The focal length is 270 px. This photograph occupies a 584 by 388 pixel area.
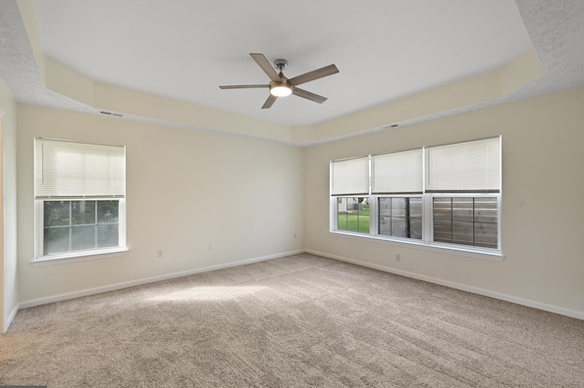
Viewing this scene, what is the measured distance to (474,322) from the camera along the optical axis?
9.50ft

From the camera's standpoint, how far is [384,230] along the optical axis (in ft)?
16.7

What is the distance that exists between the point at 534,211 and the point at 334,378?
3.16 metres

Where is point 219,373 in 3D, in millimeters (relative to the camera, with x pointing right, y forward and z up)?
(-570, 2115, -1415)

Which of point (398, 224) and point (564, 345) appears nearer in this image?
point (564, 345)

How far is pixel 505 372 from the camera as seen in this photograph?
82.4 inches

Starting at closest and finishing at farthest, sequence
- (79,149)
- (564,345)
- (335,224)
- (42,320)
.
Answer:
(564,345), (42,320), (79,149), (335,224)

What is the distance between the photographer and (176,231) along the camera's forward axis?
15.1 feet

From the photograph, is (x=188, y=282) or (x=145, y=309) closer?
(x=145, y=309)

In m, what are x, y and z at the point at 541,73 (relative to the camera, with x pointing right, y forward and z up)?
(2.51, 2.74, 1.21)

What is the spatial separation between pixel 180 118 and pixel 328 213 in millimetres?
3439

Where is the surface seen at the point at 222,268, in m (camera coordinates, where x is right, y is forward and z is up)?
(-1.30, 5.08, -1.41)

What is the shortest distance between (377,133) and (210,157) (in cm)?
309

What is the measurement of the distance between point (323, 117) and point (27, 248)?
15.7ft

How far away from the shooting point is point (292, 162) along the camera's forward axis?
248 inches

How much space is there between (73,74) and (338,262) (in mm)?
5051

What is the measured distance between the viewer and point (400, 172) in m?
4.69

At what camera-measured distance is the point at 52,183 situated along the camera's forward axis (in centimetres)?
359

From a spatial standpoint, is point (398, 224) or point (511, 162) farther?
point (398, 224)

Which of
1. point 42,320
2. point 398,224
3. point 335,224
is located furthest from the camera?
point 335,224

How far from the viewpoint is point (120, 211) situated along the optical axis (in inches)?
164

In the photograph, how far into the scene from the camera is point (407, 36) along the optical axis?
256cm

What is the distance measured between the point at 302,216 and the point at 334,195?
1041 mm
